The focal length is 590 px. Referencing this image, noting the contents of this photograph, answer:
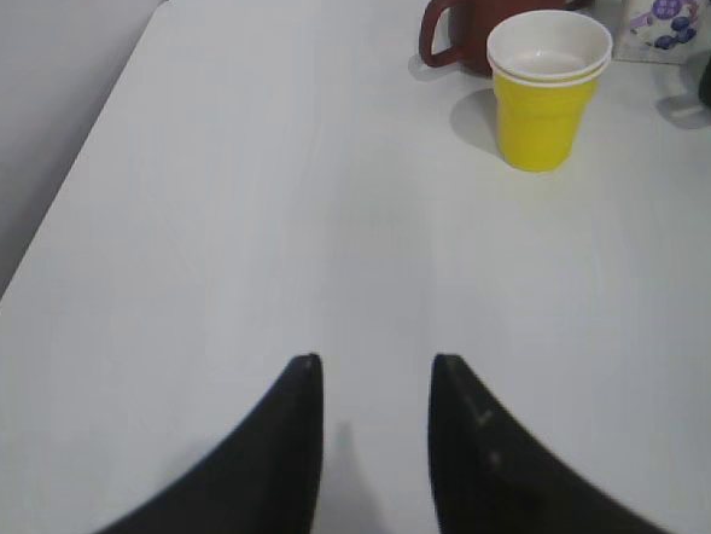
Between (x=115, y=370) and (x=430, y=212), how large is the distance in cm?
20.8

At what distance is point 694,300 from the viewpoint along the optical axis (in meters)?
0.319

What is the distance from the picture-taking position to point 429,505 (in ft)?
0.880

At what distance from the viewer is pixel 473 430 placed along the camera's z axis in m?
0.088

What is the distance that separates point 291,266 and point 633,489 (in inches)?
8.36

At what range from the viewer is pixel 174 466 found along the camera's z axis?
294mm

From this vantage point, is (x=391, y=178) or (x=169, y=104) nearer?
(x=391, y=178)

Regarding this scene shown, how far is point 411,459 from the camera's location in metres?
0.282

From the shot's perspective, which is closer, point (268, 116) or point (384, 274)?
point (384, 274)

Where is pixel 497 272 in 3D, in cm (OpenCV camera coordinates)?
(8.3, 0.3, 34.5)

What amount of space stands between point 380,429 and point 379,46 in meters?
0.351

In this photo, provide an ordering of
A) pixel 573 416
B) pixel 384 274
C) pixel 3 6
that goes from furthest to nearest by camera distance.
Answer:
pixel 3 6
pixel 384 274
pixel 573 416

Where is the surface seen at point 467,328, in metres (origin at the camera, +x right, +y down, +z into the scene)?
(0.061, 0.033, 0.323)

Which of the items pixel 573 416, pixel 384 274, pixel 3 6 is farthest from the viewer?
pixel 3 6

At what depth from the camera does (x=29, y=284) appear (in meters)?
0.380

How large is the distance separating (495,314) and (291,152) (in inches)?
7.78

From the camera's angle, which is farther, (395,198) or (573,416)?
(395,198)

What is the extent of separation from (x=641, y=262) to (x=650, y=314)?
0.117 feet

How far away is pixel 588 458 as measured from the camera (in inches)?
10.78

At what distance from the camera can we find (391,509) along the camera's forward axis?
0.886 feet

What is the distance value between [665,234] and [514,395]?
0.142m

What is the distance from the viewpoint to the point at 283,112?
46.7cm

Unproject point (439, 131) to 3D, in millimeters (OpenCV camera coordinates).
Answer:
(62, -100, 432)
